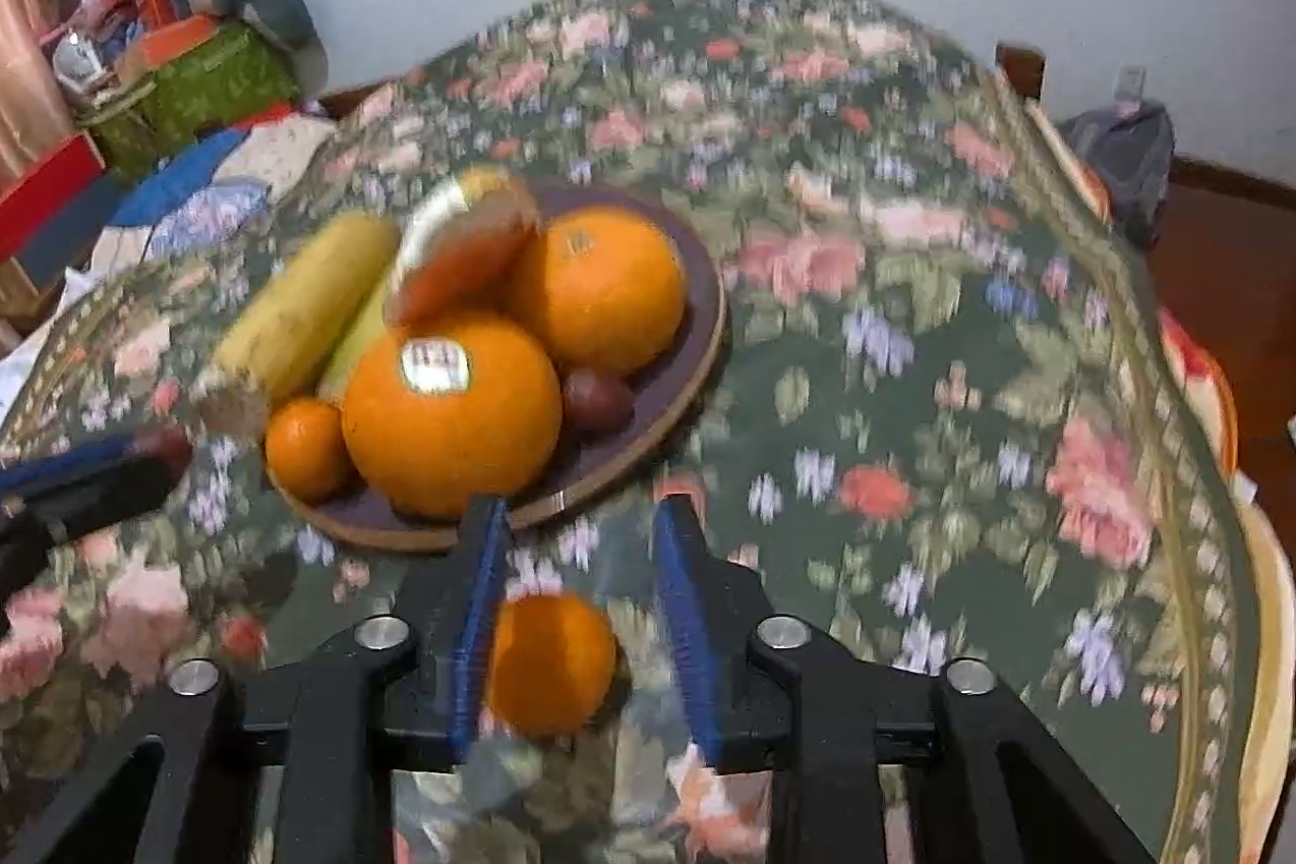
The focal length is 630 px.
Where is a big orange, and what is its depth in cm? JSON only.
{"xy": [595, 287], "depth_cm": 19.6}
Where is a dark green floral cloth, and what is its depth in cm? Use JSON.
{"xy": [946, 439], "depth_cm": 18.5}
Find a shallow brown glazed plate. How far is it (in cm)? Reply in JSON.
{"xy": [584, 466], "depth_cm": 18.4}
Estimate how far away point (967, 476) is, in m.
0.17
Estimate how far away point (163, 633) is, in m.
0.18
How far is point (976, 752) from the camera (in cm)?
5.1
